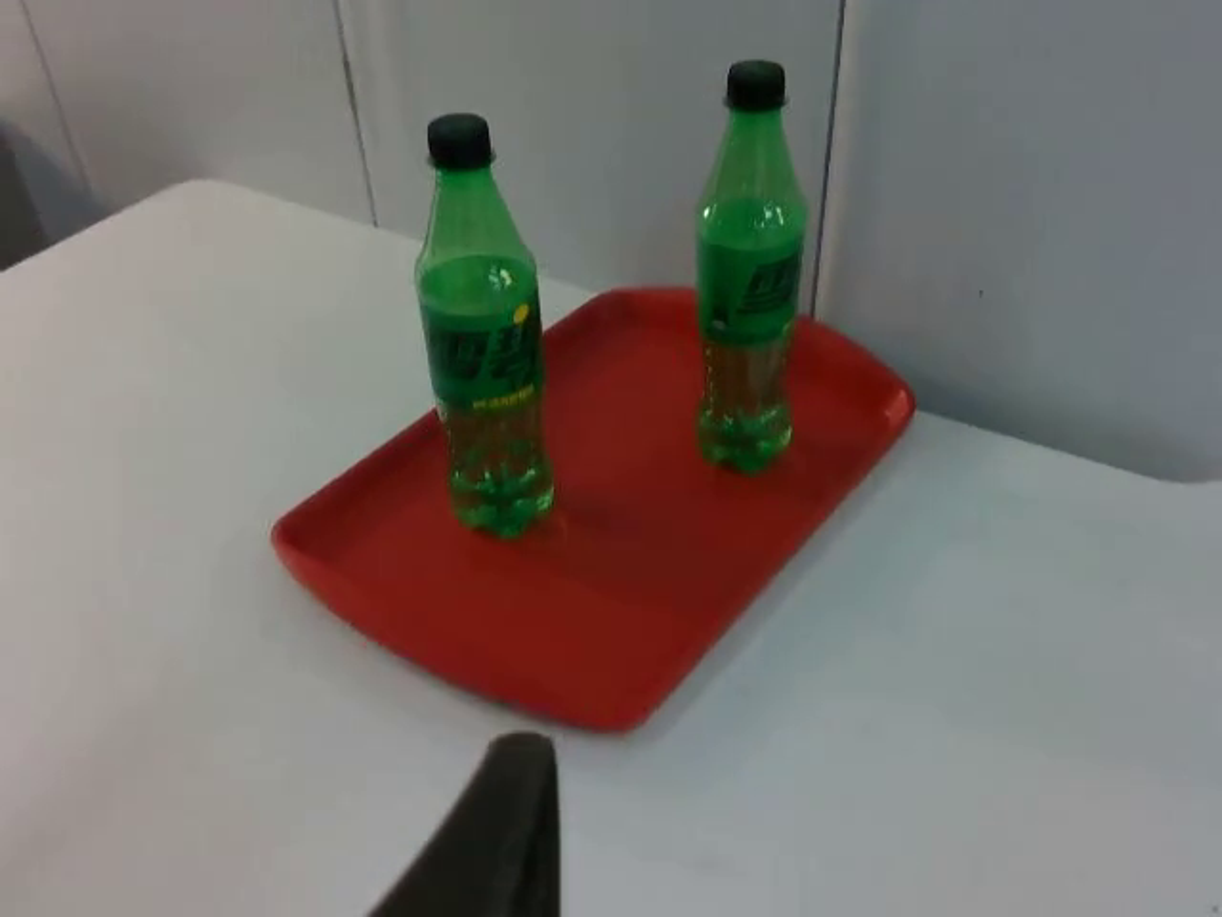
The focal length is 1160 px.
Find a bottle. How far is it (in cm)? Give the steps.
Pixel: (478, 281)
Edges: (424, 330), (538, 320)
Apparent span = sqrt((538 - 424)**2 + (330 - 320)**2) = 114 px
True span ~ 5.8 cm
Depth = focal length * true span / apparent span = 1160 * 5.8 / 114 = 59.0 cm
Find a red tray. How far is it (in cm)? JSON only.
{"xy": [575, 621], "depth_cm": 62.1}
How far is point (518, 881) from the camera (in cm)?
8.4
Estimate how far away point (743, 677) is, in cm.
59.3
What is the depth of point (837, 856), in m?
0.51
